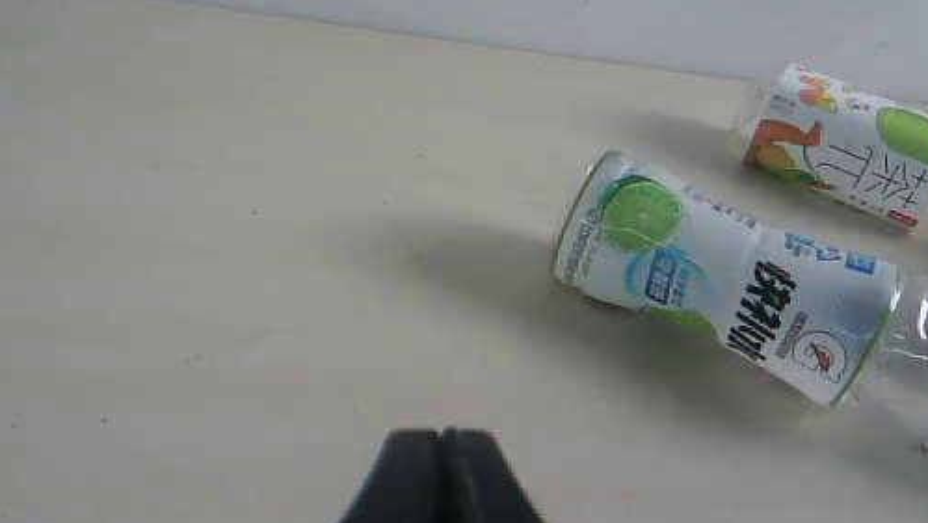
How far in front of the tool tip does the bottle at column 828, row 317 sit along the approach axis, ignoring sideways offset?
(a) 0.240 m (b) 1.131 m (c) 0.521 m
a
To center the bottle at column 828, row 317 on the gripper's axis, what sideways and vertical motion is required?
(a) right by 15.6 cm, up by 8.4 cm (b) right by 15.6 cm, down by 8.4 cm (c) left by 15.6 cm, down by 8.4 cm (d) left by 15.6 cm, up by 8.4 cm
b
